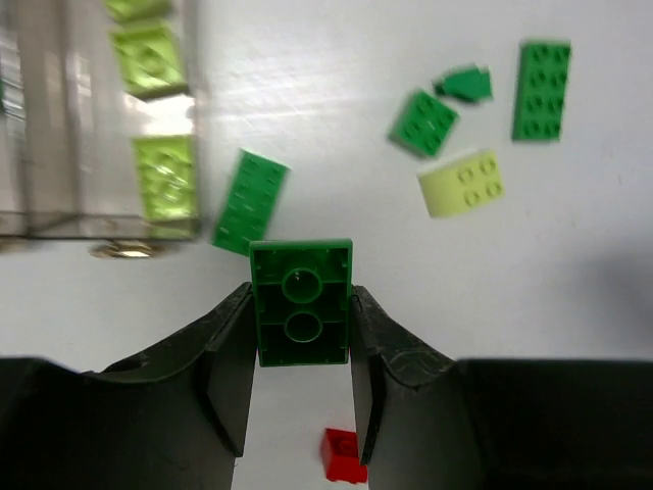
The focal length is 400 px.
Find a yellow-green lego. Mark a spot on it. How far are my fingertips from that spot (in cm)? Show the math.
Where the fingertips would meet: at (304, 294), depth ~ 14.9 cm
Yellow-green lego: at (456, 188), depth ~ 26.2 cm
Forward = object depth - fingertip depth = 26.2 - 14.9 = 11.3 cm
Right of the fingertips ~ 9.6 cm
Down from the fingertips ~ -5.6 cm
Straight-line distance = sqrt(forward**2 + right**2 + down**2) = sqrt(11.3**2 + 9.6**2 + (-5.6)**2) = 15.8 cm
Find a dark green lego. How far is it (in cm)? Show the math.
Pixel: (424, 123)
Opposite edges: (409, 149), (437, 100)
Size in the image = sqrt((437 - 409)**2 + (149 - 100)**2) = 56 px
True size ~ 3.4 cm
Distance = focal length * true size / size in the image = 400 * 3.4 / 56 = 24.3 cm
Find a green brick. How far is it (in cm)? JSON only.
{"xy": [300, 278], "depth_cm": 13.1}
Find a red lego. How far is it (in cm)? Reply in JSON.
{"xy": [339, 449], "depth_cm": 28.8}
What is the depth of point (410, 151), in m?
0.271
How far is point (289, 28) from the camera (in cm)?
24.4
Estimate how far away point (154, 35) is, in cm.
21.4
